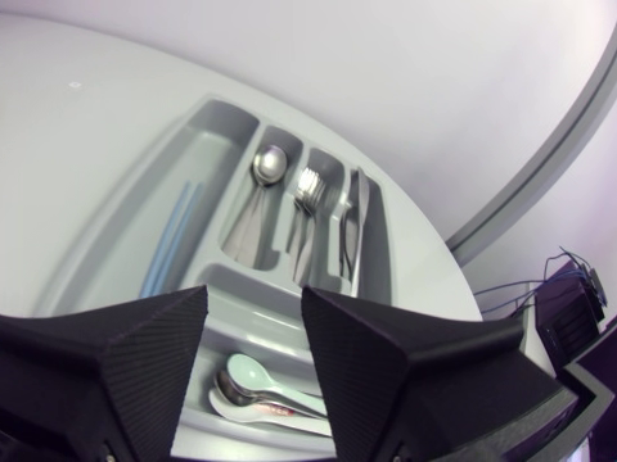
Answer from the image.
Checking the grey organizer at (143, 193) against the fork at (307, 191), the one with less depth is the grey organizer.
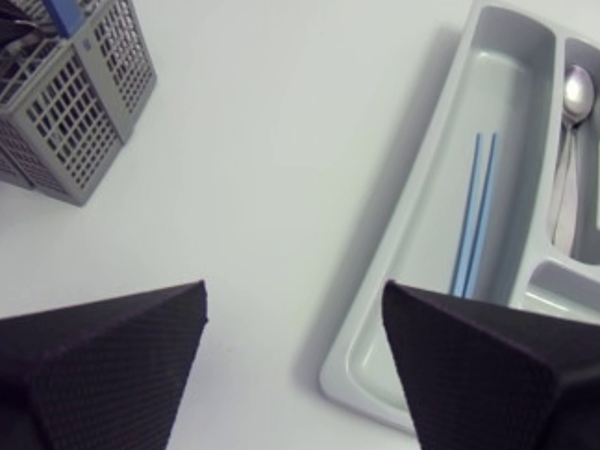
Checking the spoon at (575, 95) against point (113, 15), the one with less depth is point (113, 15).
